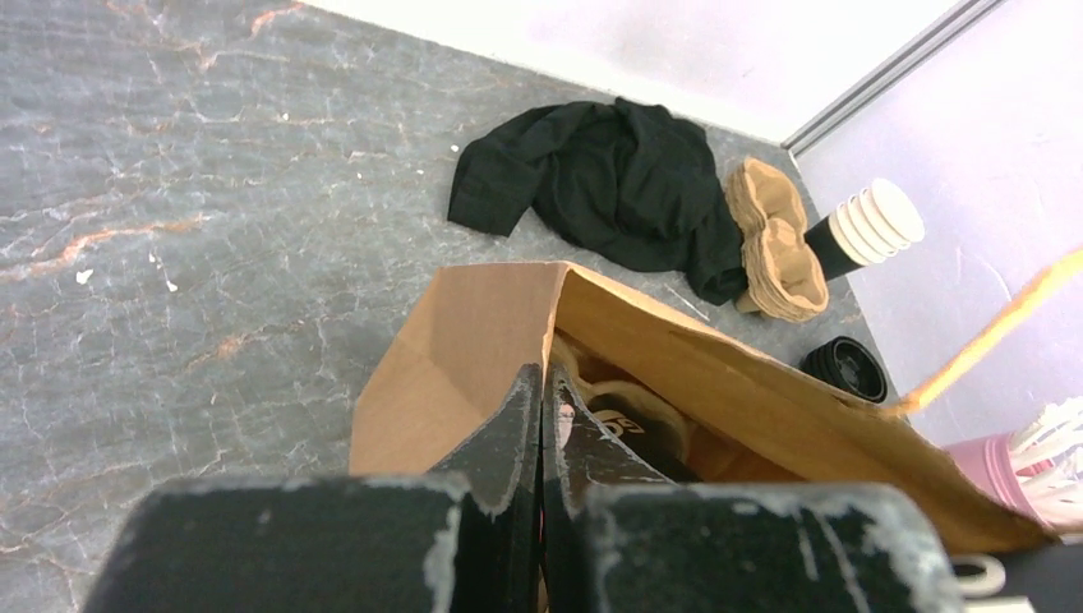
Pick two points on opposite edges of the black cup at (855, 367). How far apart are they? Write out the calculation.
Real size ≈ 9.5 cm
Edge pixels: (816, 350), (886, 382)
Size in pixels = √((886 − 816)² + (382 − 350)²) = 77 px
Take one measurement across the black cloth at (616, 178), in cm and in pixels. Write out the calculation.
Real size ≈ 17.5 cm
Edge pixels: (594, 251), (639, 104)
Size in pixels = √((639 − 594)² + (251 − 104)²) = 154 px
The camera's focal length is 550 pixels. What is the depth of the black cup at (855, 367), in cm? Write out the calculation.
Depth = focal length × real size ÷ size in pixels = 550 × 9.5 ÷ 77 = 67.9 cm
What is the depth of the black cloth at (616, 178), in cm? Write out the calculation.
Depth = focal length × real size ÷ size in pixels = 550 × 17.5 ÷ 154 = 62.5 cm
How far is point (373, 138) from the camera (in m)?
0.518
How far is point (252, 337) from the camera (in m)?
0.390
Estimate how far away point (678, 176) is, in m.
0.599
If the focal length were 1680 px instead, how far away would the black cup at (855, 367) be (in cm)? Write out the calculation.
Depth = focal length × real size ÷ size in pixels = 1680 × 9.5 ÷ 77 = 207.3 cm
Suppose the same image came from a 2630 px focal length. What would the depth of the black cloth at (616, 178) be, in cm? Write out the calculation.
Depth = focal length × real size ÷ size in pixels = 2630 × 17.5 ÷ 154 = 298.9 cm
